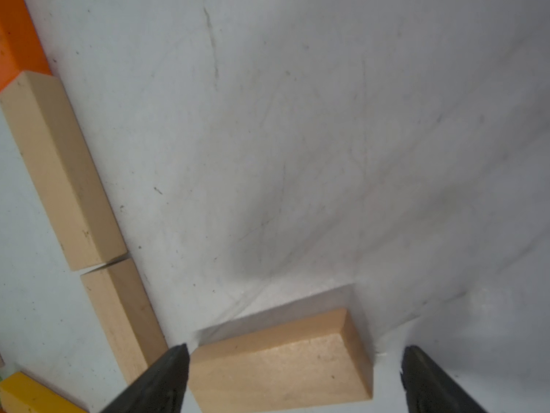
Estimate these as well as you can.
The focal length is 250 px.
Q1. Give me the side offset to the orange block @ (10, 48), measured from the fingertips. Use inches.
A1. left: 5.0 in

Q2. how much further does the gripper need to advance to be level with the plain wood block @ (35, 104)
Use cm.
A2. about 5.7 cm

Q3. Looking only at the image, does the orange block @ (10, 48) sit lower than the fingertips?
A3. no

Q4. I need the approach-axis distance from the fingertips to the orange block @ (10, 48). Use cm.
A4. about 6.5 cm

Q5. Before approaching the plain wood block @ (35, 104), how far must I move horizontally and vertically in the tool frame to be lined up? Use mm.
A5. left: 118 mm, then up: 82 mm

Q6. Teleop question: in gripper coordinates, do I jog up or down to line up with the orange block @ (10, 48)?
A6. up

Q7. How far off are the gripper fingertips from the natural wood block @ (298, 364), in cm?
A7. about 0.4 cm

